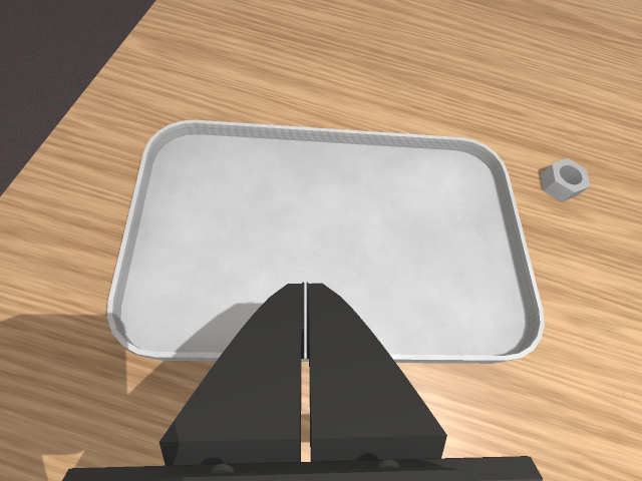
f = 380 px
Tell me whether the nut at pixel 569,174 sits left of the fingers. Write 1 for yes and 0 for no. 0
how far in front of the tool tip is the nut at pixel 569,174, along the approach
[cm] 13.7cm
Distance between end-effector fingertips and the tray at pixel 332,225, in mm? 99mm
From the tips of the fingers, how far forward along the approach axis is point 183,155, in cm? 13.2cm
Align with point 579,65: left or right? Right
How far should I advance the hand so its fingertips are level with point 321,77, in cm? 20.3cm
